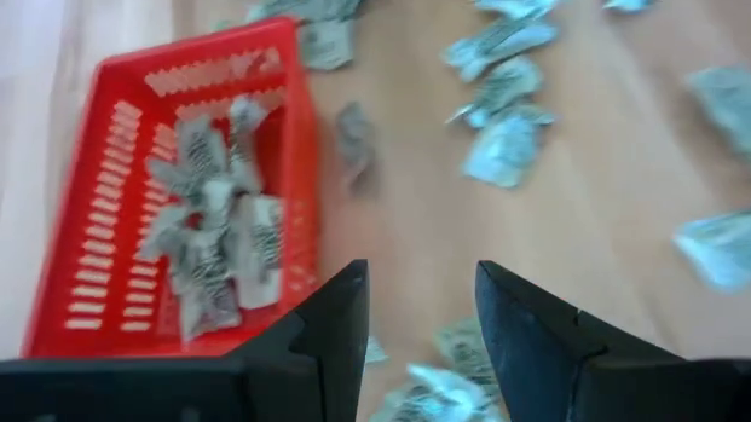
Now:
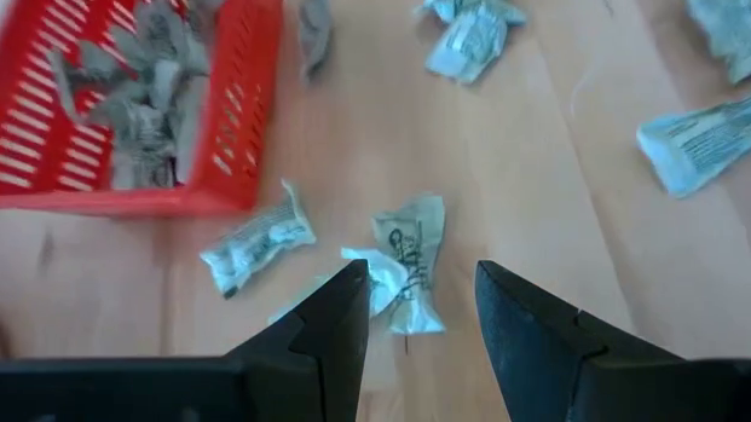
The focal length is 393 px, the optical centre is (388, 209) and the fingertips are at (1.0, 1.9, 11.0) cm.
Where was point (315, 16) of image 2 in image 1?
[353, 130]
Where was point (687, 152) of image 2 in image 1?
[729, 251]
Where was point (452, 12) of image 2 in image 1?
[483, 119]
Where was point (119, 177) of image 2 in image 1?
[185, 305]
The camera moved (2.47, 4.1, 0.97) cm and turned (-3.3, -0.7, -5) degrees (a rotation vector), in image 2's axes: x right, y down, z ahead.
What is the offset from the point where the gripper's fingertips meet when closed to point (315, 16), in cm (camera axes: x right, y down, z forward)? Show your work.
In image 1: (353, 130)
Lens distortion: small
With the camera's turn undone = (353, 130) rotated by (3.3, 0.7, 5) degrees = (365, 104)
Shift in y = 104 − 16 = 88 px
Pixels from centre = 104 − 209 = -105 px
Depth = (focal length × move down − pixels from centre × move ahead) / shift = (393 × 4.1 − (-105) × 0.97) / 88 = (1611.3 − (-101.85)) / 88 = 1713.15 / 88 = 19.5 cm
Right of the camera = (x − centre x) × depth / focal length = (315 − 388) × 19.5 / 393 = -3.6 cm
Down from the camera = (y − centre y) × depth / focal length = (16 − 209) × 19.5 / 393 = -9.6 cm
Offset = (right, down, depth) − fingertips = (-3.6, -9.6, 19.5) − (1.0, 1.9, 11.0) = (-4.6, -11.5, 8.5) cm
Between the fingers? no
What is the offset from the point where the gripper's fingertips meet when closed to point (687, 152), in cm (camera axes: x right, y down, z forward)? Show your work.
In image 1: (729, 251)
Lens distortion: small
With the camera's turn undone = (729, 251) rotated by (3.3, 0.7, 5) degrees = (731, 258)
Shift in y = 258 − 152 = 106 px
Pixels from centre = 258 − 209 = 49 px
Depth = (focal length × move down − pixels from centre × move ahead) / shift = (393 × 4.1 − 49 × 0.97) / 106 = (1611.3 − 47.53) / 106 = 1563.77 / 106 = 14.8 cm
Right of the camera ≈ 11.5 cm
Down from the camera ≈ -2.2 cm
Offset = (right, down, depth) − fingertips = (11.5, -2.2, 14.8) − (1.0, 1.9, 11.0) = (10.5, -4.1, 3.8) cm
Between the fingers? no
